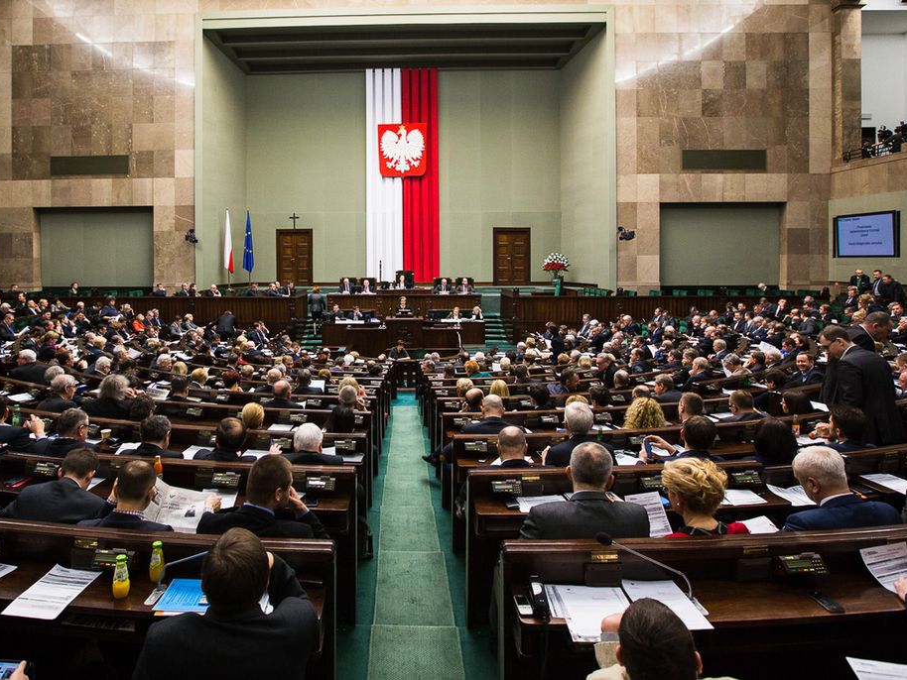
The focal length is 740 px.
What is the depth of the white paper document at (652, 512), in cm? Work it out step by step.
Edge pixels: (638, 493), (667, 535)
Actual size across the view ≈ 24.8 cm
Size in the image = √((667 - 638)² + (535 - 493)²) = 51 px
Depth = focal length · actual size / size in the image = 740 · 24.8 / 51 = 359.8 cm
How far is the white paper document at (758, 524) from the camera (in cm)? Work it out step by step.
Edge pixels: (742, 521), (779, 529)
Actual size across the view ≈ 18.4 cm
Size in the image = √((779 - 742)² + (529 - 521)²) = 38 px
Depth = focal length · actual size / size in the image = 740 · 18.4 / 38 = 358.3 cm
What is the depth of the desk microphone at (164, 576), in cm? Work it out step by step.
Edge pixels: (144, 604), (203, 551)
Actual size across the view ≈ 30.8 cm
Size in the image = √((203 - 144)² + (604 - 551)²) = 79 px
Depth = focal length · actual size / size in the image = 740 · 30.8 / 79 = 288.5 cm
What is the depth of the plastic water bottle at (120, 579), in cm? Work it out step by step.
Edge pixels: (121, 553), (120, 599)
Actual size across the view ≈ 17.5 cm
Size in the image = √((121 - 120)² + (599 - 553)²) = 46 px
Depth = focal length · actual size / size in the image = 740 · 17.5 / 46 = 281.5 cm
